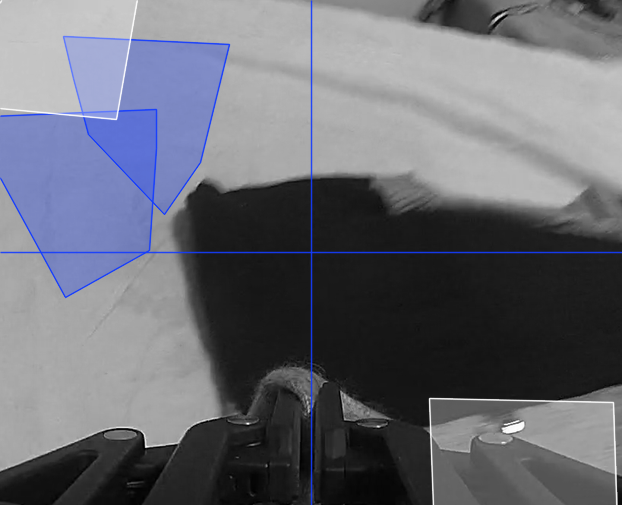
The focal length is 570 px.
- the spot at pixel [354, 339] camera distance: 250 mm
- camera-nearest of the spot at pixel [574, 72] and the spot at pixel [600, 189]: the spot at pixel [600, 189]
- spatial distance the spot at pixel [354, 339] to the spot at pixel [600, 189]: 284 mm
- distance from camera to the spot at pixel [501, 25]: 1126 mm
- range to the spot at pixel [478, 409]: 232 mm
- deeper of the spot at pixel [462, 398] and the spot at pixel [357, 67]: the spot at pixel [357, 67]
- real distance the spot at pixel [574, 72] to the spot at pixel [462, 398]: 586 mm
